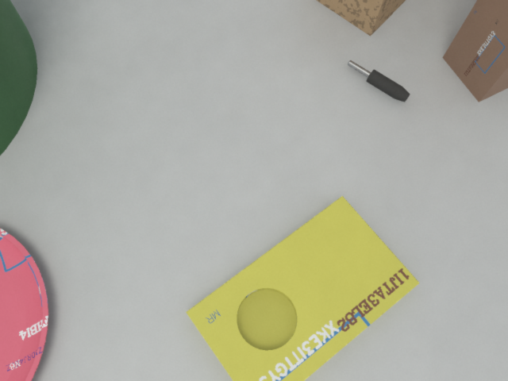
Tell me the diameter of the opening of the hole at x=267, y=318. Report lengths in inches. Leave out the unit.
1.3
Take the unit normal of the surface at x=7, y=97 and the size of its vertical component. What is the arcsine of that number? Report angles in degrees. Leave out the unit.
1
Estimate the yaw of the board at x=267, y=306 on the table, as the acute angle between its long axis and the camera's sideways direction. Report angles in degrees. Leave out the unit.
37
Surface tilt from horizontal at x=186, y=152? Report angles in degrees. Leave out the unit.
0
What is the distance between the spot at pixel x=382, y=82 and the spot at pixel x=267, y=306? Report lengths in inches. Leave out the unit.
6.7
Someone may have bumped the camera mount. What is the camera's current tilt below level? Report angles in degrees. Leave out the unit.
68
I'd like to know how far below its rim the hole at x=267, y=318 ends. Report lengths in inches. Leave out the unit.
0.2
